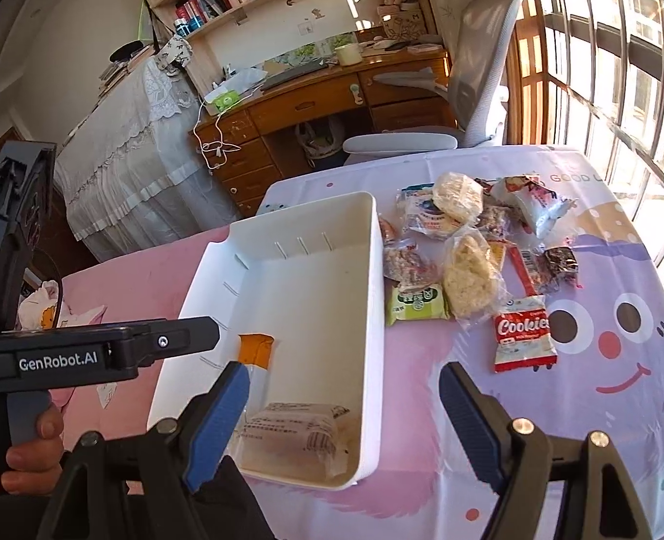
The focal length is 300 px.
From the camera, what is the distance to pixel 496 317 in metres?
0.271

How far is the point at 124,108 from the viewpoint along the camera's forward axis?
1.155 m

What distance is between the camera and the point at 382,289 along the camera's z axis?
1.090 ft

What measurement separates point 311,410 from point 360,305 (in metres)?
0.150

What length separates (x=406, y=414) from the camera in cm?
25.9

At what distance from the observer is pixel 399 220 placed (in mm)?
421

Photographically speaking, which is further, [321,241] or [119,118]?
[119,118]

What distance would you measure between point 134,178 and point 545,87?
1.866 meters

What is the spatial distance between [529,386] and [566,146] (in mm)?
482

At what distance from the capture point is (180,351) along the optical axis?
0.426 feet

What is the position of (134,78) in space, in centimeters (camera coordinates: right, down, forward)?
(-104.1, -101.4, 105.0)

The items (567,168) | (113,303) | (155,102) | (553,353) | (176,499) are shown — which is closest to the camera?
(176,499)

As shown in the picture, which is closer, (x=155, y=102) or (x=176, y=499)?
(x=176, y=499)

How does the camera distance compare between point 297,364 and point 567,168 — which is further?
point 567,168

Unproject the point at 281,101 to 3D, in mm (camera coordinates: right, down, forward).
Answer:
(-210, -690, 1067)

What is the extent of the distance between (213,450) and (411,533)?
0.236 m

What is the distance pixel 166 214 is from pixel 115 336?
1.740 m

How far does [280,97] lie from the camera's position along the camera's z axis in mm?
1053

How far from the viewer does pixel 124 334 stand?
0.086 m

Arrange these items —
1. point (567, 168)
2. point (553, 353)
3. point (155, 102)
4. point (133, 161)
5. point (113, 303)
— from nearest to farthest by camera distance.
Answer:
point (553, 353) → point (567, 168) → point (113, 303) → point (155, 102) → point (133, 161)

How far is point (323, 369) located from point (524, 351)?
8.57 inches

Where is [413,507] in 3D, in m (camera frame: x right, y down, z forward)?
(0.072, 0.214, 0.198)

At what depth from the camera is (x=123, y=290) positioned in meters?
0.888
